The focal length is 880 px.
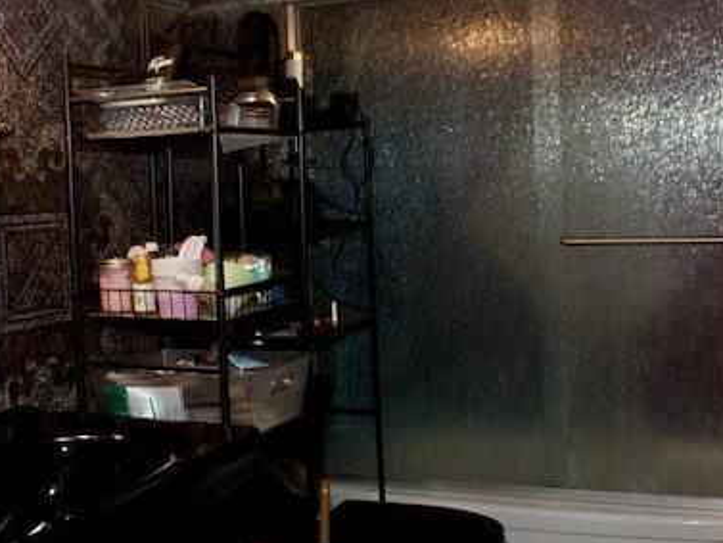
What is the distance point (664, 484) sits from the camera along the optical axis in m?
2.47

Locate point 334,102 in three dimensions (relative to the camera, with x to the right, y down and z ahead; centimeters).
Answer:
(-7, -46, 237)

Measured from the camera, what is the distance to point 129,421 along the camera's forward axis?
1610mm

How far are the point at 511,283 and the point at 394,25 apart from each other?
0.85 m

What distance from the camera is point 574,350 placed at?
251 centimetres

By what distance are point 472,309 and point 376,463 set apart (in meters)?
0.58

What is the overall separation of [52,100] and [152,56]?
0.33 metres

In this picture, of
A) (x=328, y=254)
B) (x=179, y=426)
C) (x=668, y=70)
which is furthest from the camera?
(x=328, y=254)

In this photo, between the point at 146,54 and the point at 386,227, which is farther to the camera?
the point at 386,227

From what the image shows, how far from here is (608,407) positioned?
250 centimetres

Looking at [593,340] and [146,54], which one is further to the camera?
[593,340]

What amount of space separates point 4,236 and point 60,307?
206mm

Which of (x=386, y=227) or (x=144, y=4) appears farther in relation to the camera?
(x=386, y=227)

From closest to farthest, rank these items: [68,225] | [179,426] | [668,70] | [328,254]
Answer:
[179,426], [68,225], [668,70], [328,254]

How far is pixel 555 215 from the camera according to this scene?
2480 millimetres

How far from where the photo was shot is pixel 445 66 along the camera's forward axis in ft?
8.40

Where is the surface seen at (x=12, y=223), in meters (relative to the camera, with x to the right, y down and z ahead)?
(-0.66, -0.09, 1.71)

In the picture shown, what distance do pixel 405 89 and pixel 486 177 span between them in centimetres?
36

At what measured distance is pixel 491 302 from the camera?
2583 millimetres

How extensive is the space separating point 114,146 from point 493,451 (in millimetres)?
1427

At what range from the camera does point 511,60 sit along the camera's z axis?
2487mm

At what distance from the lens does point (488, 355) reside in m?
2.61

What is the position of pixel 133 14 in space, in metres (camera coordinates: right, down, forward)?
(-0.53, -0.59, 2.04)
